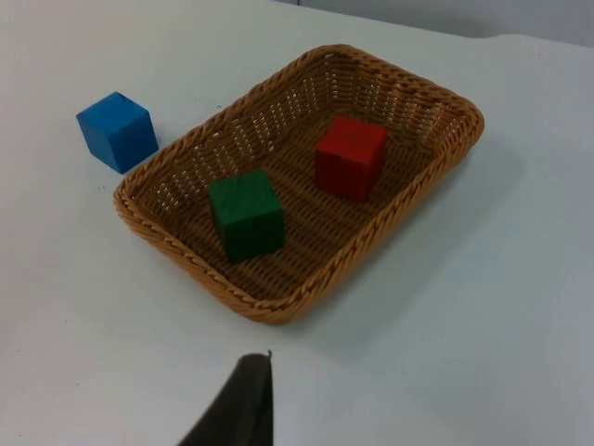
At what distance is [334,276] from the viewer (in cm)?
40.1

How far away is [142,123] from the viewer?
546 millimetres

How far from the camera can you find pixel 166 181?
0.485m

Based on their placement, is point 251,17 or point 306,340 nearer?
point 306,340

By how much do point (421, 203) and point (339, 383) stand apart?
0.197m

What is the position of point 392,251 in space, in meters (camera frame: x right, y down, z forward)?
(0.084, 0.011, 0.491)

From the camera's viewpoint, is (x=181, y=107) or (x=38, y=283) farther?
(x=181, y=107)

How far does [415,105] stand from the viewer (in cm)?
54.2

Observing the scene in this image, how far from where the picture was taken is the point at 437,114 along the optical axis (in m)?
0.531

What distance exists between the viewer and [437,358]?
0.426 metres

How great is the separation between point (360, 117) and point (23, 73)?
40.4 centimetres

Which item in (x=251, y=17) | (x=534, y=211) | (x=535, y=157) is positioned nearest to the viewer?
(x=534, y=211)

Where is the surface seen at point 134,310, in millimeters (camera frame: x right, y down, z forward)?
(-131, 58, 459)

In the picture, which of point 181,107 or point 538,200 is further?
point 181,107

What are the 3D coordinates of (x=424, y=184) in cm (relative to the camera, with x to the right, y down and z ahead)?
(10.3, -4.4, 45.6)

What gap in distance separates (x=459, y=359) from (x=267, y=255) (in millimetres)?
173

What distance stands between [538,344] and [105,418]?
0.323m

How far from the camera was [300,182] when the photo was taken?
53.3 cm

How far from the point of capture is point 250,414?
90 mm

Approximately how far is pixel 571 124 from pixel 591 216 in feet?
0.430

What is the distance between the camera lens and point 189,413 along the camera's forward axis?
15.89 inches

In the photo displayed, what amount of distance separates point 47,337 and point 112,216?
0.129m

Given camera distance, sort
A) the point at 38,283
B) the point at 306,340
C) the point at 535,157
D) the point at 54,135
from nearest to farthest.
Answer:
the point at 306,340 < the point at 38,283 < the point at 535,157 < the point at 54,135
